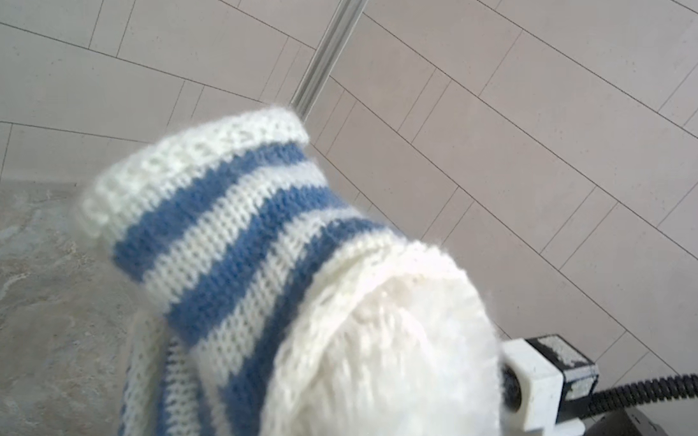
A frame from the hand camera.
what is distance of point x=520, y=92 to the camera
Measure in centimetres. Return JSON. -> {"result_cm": 69.7}
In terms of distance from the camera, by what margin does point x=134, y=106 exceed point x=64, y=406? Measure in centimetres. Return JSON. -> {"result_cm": 28.2}
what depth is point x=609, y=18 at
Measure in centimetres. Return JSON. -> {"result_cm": 62.6}
